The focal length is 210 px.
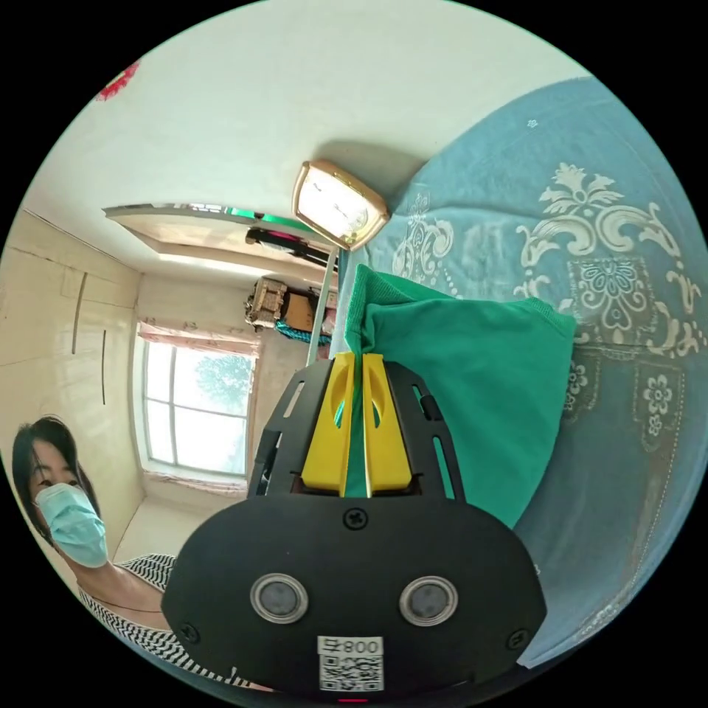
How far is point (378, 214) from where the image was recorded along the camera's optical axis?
647mm

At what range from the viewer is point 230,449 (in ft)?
10.73

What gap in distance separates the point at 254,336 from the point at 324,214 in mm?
2582

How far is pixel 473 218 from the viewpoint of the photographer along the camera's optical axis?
312mm

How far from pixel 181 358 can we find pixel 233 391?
1116mm

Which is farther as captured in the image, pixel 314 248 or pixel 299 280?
pixel 299 280

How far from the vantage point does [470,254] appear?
12.83 inches

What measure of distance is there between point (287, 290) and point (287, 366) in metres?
1.25

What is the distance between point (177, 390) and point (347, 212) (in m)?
3.94

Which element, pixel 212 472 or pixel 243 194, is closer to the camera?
pixel 243 194

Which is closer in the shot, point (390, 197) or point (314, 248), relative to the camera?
point (390, 197)

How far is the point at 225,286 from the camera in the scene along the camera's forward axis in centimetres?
267.3

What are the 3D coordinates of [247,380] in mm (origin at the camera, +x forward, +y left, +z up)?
(3164, 1826, -352)

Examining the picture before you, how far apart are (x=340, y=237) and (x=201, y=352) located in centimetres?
314.6

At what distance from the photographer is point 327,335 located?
8.959ft

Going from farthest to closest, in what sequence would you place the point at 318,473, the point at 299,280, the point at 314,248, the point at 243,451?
1. the point at 243,451
2. the point at 299,280
3. the point at 314,248
4. the point at 318,473

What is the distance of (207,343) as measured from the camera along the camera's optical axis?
268.3 centimetres

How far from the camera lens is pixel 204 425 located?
3058 mm

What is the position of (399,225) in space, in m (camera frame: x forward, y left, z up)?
(0.587, -0.139, 0.437)

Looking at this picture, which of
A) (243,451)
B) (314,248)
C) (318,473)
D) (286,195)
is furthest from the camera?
(243,451)

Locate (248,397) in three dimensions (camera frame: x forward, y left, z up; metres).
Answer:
(3.113, 1.781, -0.628)

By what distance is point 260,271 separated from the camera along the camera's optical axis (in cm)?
199.6

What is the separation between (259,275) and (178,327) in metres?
1.74
